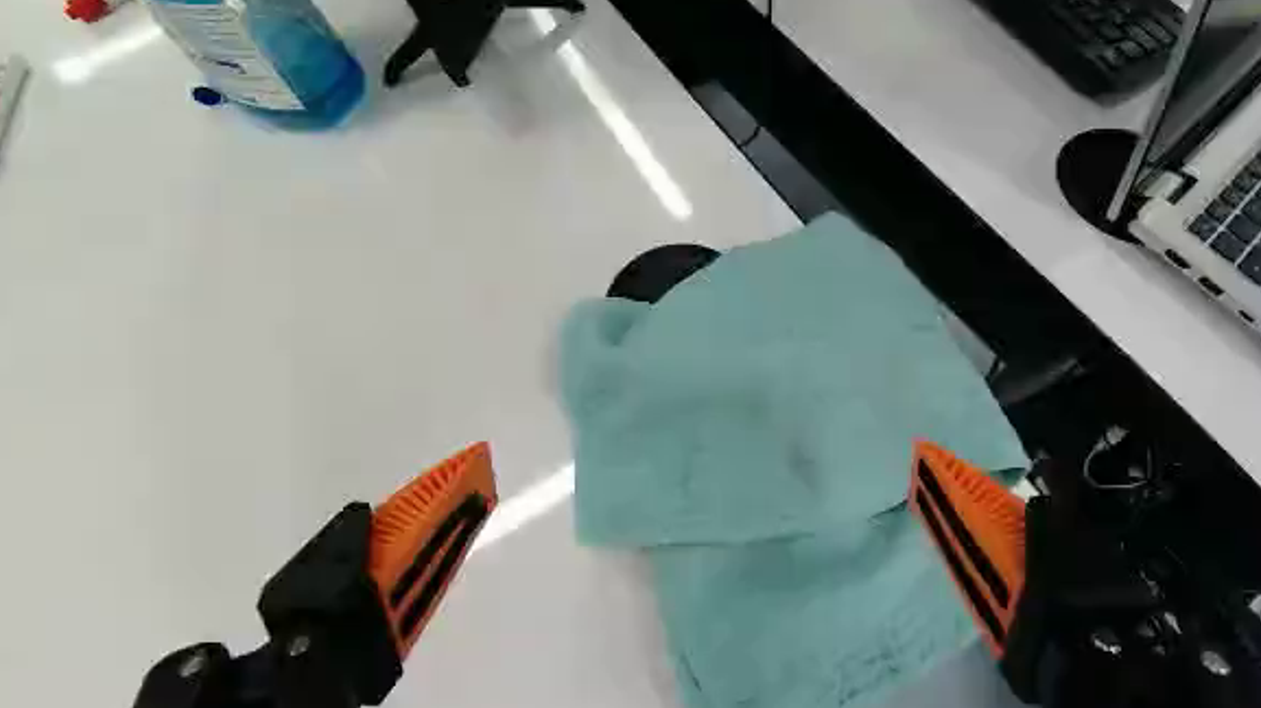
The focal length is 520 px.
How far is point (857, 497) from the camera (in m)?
0.23
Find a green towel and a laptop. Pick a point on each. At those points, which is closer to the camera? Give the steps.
Green towel: at (750, 411), depth ≈ 23.9 cm
Laptop: at (1246, 186), depth ≈ 30.5 cm
Comparison: 23.9 < 30.5
Answer: green towel
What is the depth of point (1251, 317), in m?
0.28
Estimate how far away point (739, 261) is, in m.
0.27
